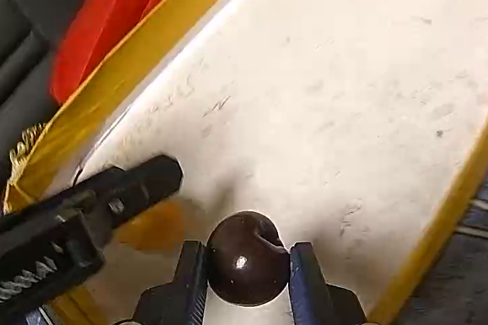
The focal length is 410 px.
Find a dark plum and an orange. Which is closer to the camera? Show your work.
Dark plum: pixel (250, 266), depth: about 11.3 cm
Orange: pixel (155, 227), depth: about 21.8 cm
Compare the depths: 11.3 < 21.8
Answer: dark plum
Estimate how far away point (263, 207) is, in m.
0.205
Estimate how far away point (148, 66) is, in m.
0.293
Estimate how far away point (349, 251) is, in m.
0.173
